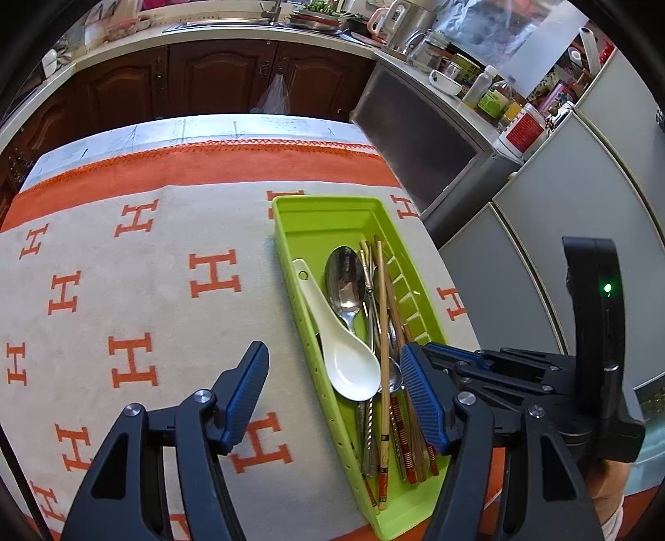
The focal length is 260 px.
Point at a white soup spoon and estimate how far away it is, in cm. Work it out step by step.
Pixel: (345, 358)
Edges: (298, 258), (368, 399)
Size in the image = √((368 - 298)² + (399 - 258)²) = 157 px
Actual size ≈ 12.6 cm
Distance = focal length × actual size / size in the image = 260 × 12.6 / 157 = 20.9 cm
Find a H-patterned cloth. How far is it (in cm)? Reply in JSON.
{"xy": [166, 300], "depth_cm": 18.7}
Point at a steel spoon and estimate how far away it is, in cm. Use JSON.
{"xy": [345, 279], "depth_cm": 22.3}
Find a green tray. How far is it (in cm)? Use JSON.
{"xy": [324, 200], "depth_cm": 23.8}
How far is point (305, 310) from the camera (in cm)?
17.7
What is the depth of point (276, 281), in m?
0.231
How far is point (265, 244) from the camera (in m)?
0.245
